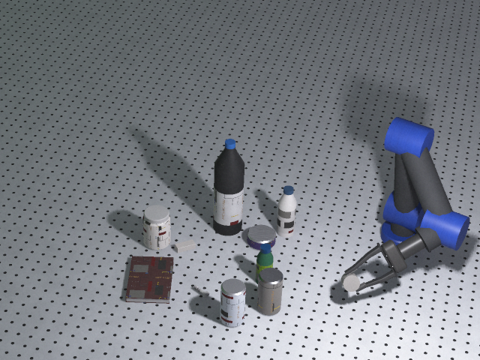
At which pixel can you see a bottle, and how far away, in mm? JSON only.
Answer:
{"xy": [228, 190], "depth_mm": 2840}

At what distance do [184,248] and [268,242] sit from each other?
24.8 cm

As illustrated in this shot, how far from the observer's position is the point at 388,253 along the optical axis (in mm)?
2619

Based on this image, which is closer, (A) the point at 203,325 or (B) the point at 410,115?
(A) the point at 203,325

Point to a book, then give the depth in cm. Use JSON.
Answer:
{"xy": [150, 280], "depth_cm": 274.9}

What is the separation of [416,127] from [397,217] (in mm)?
343

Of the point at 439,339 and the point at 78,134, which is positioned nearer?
the point at 439,339

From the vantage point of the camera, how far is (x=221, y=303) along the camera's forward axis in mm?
2602

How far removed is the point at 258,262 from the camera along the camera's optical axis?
2726mm

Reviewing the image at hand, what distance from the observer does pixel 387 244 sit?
2625mm

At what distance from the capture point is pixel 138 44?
152.31 inches

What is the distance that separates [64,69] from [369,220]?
1.37 m

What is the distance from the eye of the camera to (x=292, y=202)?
2.88 meters

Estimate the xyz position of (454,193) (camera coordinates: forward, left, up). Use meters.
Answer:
(3.151, -0.689, -0.042)

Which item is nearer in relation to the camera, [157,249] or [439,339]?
[439,339]

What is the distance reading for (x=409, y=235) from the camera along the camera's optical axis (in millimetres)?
2908

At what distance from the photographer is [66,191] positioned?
3.09m

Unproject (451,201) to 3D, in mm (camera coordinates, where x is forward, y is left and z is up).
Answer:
(3115, -672, -68)

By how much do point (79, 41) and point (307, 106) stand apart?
97.8 centimetres
